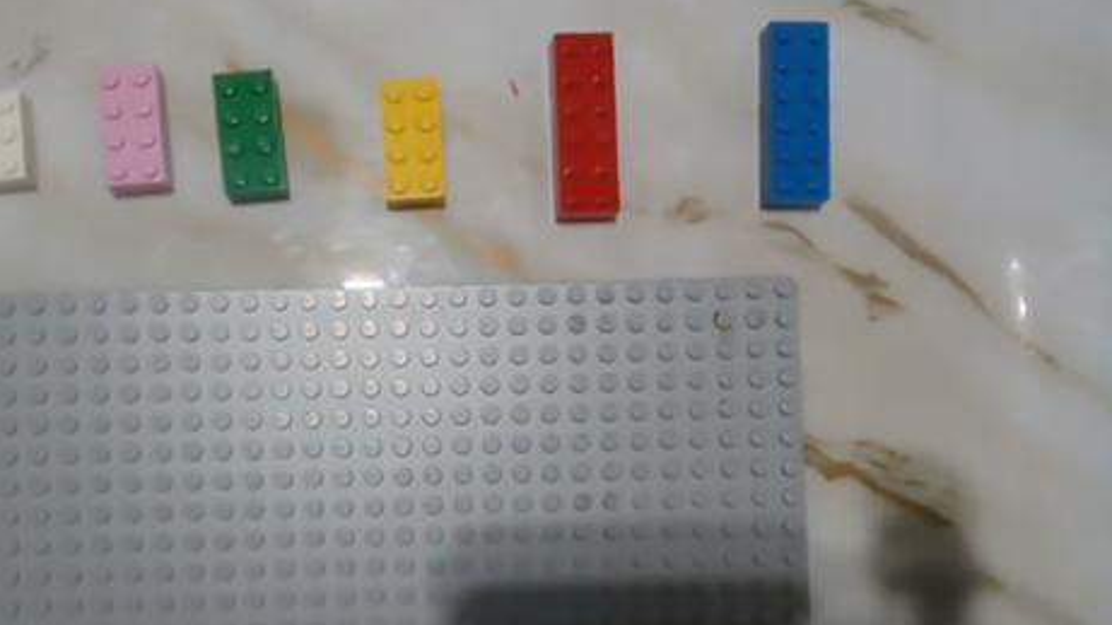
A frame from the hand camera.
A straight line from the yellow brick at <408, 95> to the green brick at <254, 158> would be 4 centimeters long.
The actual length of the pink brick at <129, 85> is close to 3 centimeters.
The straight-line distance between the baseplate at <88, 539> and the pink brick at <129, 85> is 12 centimeters.
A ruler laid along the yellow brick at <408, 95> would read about 3 centimeters.
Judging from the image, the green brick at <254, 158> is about 3 centimeters long.
